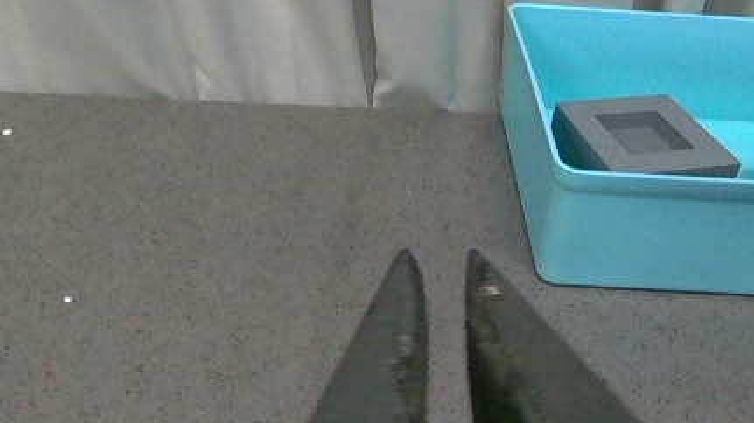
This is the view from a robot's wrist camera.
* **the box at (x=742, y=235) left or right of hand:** right
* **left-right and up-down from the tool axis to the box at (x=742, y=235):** right by 224 mm, then down by 194 mm
